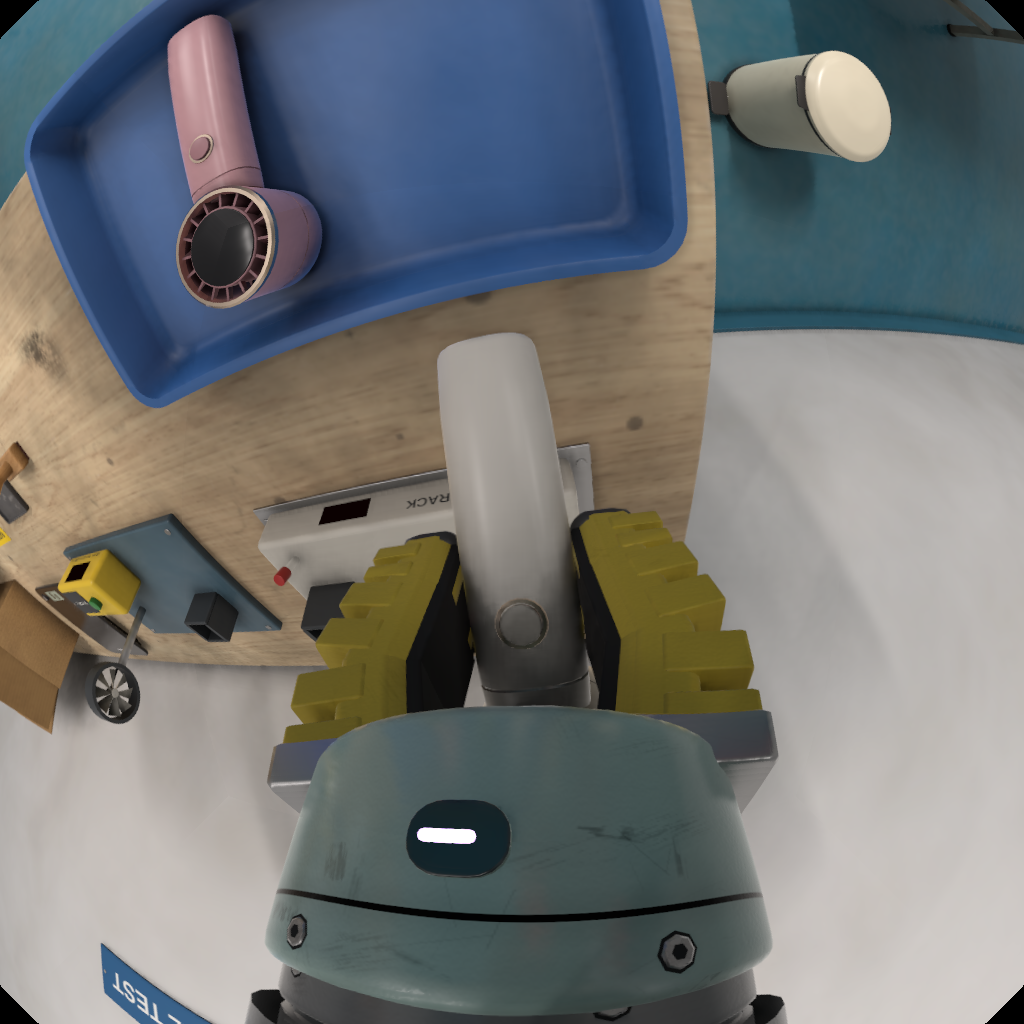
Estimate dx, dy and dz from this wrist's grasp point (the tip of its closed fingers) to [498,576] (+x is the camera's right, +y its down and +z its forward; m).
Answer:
(-0.006, -0.006, -0.012)

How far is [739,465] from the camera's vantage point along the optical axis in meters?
0.649

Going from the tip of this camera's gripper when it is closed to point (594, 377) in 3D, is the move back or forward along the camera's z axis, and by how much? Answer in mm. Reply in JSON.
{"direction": "forward", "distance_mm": 123}

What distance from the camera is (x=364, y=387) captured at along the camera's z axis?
0.770 ft

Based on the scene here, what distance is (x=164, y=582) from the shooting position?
1.179ft

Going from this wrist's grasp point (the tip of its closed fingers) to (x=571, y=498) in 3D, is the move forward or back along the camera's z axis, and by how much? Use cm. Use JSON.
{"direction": "forward", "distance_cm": 14.1}

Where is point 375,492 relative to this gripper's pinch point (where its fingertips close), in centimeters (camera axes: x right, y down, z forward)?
(-10.1, -3.6, 17.4)

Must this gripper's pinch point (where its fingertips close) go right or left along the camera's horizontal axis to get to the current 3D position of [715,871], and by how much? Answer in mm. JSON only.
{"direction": "right", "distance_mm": 17}

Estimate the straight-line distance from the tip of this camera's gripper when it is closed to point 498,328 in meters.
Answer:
0.157

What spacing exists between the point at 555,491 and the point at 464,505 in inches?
0.93

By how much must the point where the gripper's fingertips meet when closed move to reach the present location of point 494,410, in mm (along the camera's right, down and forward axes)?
(-7, -48, -11)

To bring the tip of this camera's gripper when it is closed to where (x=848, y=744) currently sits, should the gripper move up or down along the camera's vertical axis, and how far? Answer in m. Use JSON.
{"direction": "down", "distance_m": 0.250}

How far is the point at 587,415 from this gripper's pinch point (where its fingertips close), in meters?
0.171

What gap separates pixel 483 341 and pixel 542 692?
0.094 metres

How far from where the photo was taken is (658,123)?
0.358ft

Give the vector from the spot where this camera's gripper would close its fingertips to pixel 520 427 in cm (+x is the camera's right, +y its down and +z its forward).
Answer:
(-0.1, -4.3, -1.1)

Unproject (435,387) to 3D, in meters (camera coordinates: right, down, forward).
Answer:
(-0.045, -0.074, 0.239)

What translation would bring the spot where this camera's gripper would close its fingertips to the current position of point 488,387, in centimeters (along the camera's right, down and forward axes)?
(-0.9, -5.4, -1.0)

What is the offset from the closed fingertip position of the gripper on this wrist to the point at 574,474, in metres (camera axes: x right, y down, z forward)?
(0.041, -0.048, 0.176)

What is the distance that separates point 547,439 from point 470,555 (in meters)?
0.036
